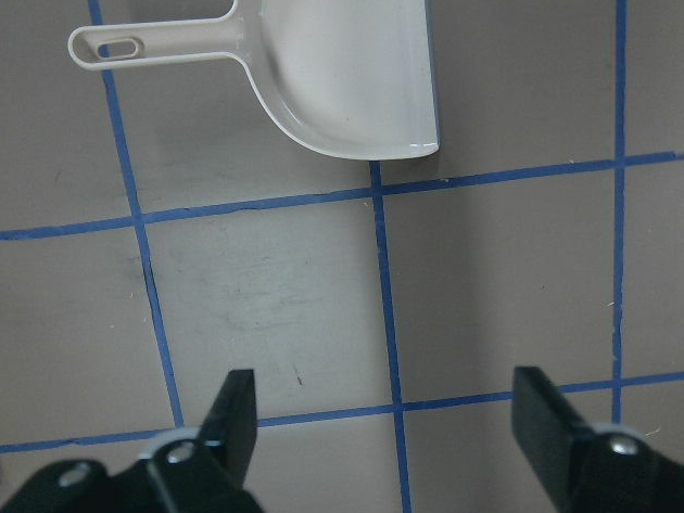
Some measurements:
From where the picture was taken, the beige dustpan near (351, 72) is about 47.0cm away.
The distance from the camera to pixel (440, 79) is 47.5cm.
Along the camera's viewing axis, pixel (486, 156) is 49.0cm out.
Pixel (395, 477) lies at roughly 56.6cm from the camera.
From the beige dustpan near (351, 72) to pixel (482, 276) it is 23.8cm.
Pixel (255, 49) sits 45.3cm from the camera.
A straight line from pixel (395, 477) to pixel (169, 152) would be 42.1cm long.
